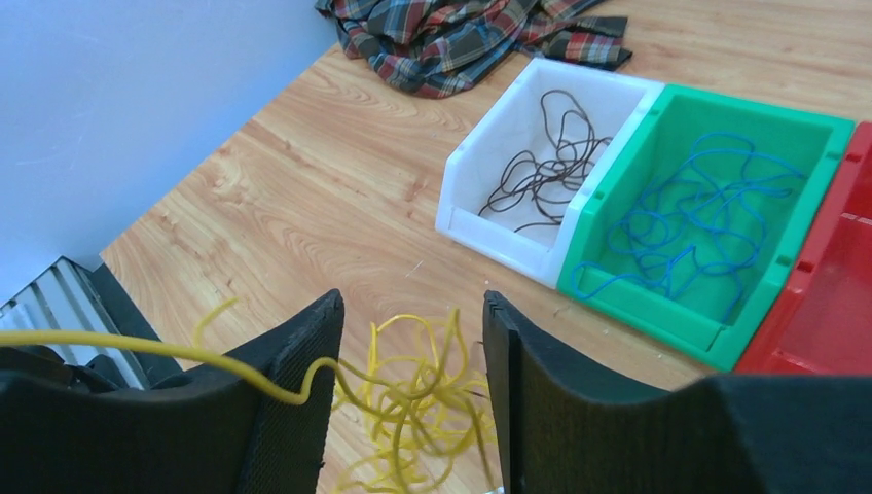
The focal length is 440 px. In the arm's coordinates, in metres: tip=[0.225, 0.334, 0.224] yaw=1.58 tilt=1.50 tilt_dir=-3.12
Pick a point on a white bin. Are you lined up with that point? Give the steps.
White bin: at (499, 242)
Going straight down, the gripper lands at: (505, 440)
Error right in the image ≈ 0.014 m
Error up in the image ≈ 0.141 m
Image right, in the arm's axes = (cos(yaw), sin(yaw)) = (cos(1.58), sin(1.58)) = (-0.009, 1.000)
Image up, in the arm's axes = (-sin(yaw), cos(yaw)) = (-1.000, -0.009)
Move = error right * image right + error up * image up = 0.014 * (-0.009, 1.000) + 0.141 * (-1.000, -0.009) = (-0.141, 0.013) m
Target = tip + move = (0.225, 0.334) + (-0.141, 0.013) = (0.084, 0.347) m
Distance to move = sqrt((-0.141)^2 + 0.013^2) = 0.142 m
Lined up (within 0.02 m)? 0.142 >= 0.02, so no
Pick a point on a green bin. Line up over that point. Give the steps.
Green bin: at (668, 319)
Going straight down, the gripper lands at: (505, 440)
Error right in the image ≈ 0.119 m
Error up in the image ≈ 0.058 m
Image right, in the arm's axes = (cos(yaw), sin(yaw)) = (cos(1.58), sin(1.58)) = (-0.009, 1.000)
Image up, in the arm's axes = (-sin(yaw), cos(yaw)) = (-1.000, -0.009)
Move = error right * image right + error up * image up = 0.119 * (-0.009, 1.000) + 0.058 * (-1.000, -0.009) = (-0.059, 0.118) m
Target = tip + move = (0.225, 0.334) + (-0.059, 0.118) = (0.166, 0.452) m
Distance to move = sqrt((-0.059)^2 + 0.118^2) = 0.132 m
Lined up to begin with (within 0.02 m)? 0.132 >= 0.02, so no
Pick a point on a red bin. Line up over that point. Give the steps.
Red bin: at (823, 298)
Going straight down, the gripper lands at: (505, 440)
Error right in the image ≈ 0.229 m
Error up in the image ≈ 0.076 m
Image right, in the arm's axes = (cos(yaw), sin(yaw)) = (cos(1.58), sin(1.58)) = (-0.009, 1.000)
Image up, in the arm's axes = (-sin(yaw), cos(yaw)) = (-1.000, -0.009)
Move = error right * image right + error up * image up = 0.229 * (-0.009, 1.000) + 0.076 * (-1.000, -0.009) = (-0.078, 0.228) m
Target = tip + move = (0.225, 0.334) + (-0.078, 0.228) = (0.147, 0.562) m
Distance to move = sqrt((-0.078)^2 + 0.228^2) = 0.241 m
Lined up to begin with (within 0.02 m)? 0.241 >= 0.02, so no
